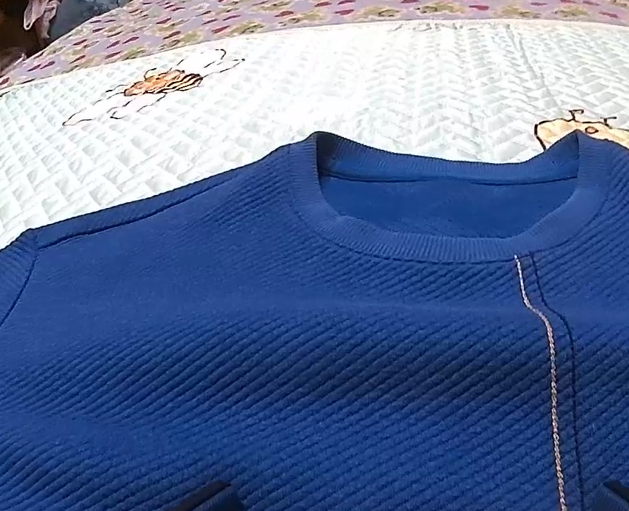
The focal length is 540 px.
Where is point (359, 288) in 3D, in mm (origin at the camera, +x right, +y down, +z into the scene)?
(16, 12, 197)

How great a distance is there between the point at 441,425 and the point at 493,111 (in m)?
0.25

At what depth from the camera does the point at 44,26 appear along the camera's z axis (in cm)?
181.0

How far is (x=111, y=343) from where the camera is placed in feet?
0.61

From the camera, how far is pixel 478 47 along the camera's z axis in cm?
46.6

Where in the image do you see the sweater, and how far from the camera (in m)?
(338, 367), 0.158 m

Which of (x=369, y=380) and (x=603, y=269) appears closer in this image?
(x=369, y=380)

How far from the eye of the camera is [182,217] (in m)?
0.26

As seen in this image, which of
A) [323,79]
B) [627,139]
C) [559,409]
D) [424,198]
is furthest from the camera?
[323,79]

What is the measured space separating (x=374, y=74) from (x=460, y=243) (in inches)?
10.24

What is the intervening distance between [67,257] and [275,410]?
0.16m

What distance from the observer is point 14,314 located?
222mm

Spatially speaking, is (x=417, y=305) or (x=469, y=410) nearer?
(x=469, y=410)

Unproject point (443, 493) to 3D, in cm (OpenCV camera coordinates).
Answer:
(3.2, 6.0, 12.4)

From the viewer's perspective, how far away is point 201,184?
27.6 cm

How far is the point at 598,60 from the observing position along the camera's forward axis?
0.42 metres

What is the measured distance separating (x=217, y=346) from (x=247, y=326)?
1.2 centimetres

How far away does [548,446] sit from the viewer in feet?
0.42
